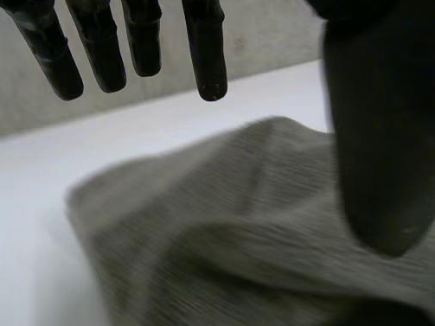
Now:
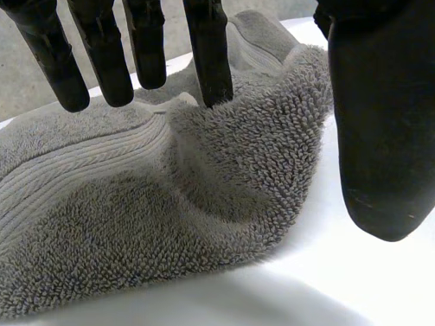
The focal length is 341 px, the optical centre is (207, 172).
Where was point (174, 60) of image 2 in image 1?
[263, 77]
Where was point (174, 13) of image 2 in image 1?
[273, 27]
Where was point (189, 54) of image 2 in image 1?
[280, 71]
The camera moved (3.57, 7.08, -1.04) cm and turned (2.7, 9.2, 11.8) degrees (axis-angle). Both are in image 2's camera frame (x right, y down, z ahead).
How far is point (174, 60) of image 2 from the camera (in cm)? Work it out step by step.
Same point in image 1: (263, 77)
Lens distortion: small
Corrected for the turn = (263, 77) rotated by (-2.7, -9.2, -11.8) degrees = (189, 91)
Parallax in y = 91 - 60 = 31 px
Pixels from centre = 91 - 172 = -81 px
Depth = (focal length × move down - pixels from centre × move ahead) / parallax = (341 × 7.08 - (-81) × (-1.04)) / 31 = (2414.28 - 84.24) / 31 = 2330.04 / 31 = 75.2 cm
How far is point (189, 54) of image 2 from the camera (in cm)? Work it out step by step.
Same point in image 1: (280, 71)
Lens distortion: small
Corrected for the turn = (280, 71) rotated by (-2.7, -9.2, -11.8) degrees = (204, 83)
Parallax in y = 83 - 54 = 29 px
Pixels from centre = 83 - 172 = -89 px
Depth = (focal length × move down - pixels from centre × move ahead) / parallax = (341 × 7.08 - (-89) × (-1.04)) / 29 = (2414.28 - 92.56) / 29 = 2321.72 / 29 = 80.1 cm
